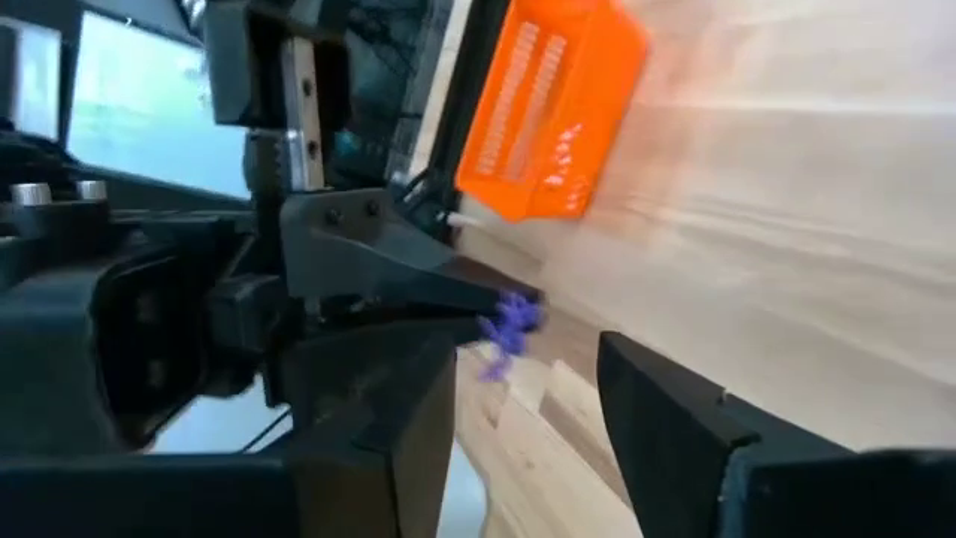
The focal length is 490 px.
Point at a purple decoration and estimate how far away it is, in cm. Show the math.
Location: (519, 319)
Endpoints: (481, 326), (523, 349)
Size in pixels = √((523 - 481)² + (349 - 326)²) = 48 px
True size ≈ 1.5 cm
Distance from the camera = focal length × true size / size in pixels = 490 × 1.5 / 48 = 15.3 cm
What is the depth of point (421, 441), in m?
0.072
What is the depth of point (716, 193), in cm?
25.3
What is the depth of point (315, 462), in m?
0.039
